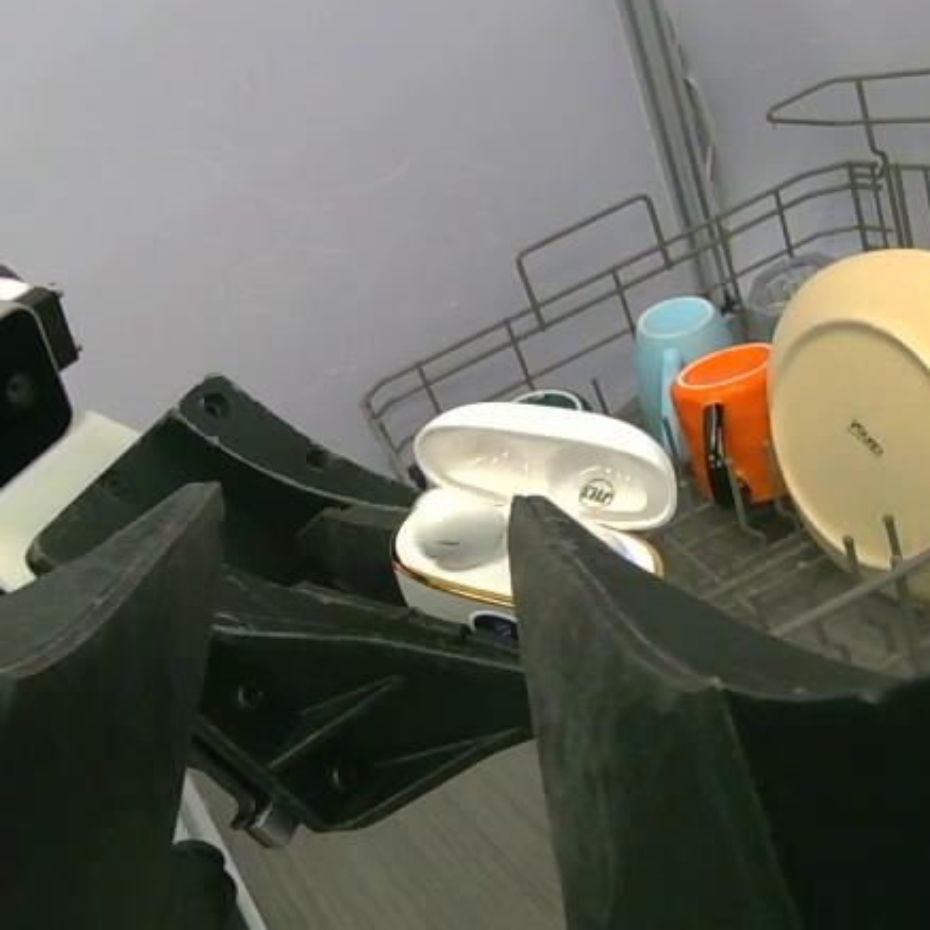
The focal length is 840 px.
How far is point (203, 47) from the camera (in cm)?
61.8
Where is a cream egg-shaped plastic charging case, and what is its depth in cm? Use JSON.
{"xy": [594, 462], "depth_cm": 15.5}
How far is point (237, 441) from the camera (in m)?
0.215
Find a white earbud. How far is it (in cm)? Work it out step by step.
Pixel: (456, 526)
Opposite edges: (440, 565), (475, 497)
Size in pixels = √((475 - 440)² + (565 - 497)²) = 76 px
True size ≈ 1.5 cm
Distance from the camera = focal length × true size / size in pixels = 840 × 1.5 / 76 = 16.6 cm
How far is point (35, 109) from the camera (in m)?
0.576
